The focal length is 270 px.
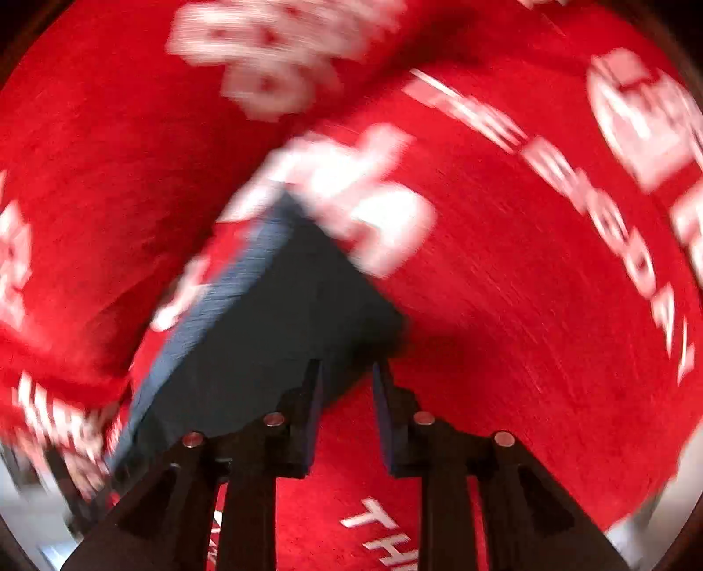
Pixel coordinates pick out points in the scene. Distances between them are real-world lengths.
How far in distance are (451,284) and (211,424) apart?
25.0cm

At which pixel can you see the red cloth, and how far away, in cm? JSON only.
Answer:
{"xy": [527, 286], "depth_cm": 13.2}

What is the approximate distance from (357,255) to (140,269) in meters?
0.233

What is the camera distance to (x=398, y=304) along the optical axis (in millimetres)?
164

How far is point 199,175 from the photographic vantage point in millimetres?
196

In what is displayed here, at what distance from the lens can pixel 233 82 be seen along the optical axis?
0.137 metres

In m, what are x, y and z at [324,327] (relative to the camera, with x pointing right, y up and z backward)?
(-0.014, -0.019, -0.182)

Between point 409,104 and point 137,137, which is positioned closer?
point 137,137

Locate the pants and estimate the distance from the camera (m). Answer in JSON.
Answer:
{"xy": [273, 325], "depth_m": 0.200}

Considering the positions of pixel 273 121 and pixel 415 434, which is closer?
pixel 415 434

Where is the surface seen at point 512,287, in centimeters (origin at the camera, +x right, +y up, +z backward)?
(9.7, 0.6, -13.6)

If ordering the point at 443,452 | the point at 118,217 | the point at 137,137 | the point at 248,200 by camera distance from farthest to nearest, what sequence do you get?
the point at 248,200 → the point at 118,217 → the point at 137,137 → the point at 443,452

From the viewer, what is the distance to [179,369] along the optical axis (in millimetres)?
250

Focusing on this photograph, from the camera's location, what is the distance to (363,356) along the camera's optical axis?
6.65 inches

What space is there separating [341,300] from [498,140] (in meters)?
0.162

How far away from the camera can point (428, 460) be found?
6.1 centimetres

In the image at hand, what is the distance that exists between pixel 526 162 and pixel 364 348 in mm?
169

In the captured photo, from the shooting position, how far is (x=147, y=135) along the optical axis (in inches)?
5.28

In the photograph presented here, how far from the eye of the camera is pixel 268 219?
0.226 meters
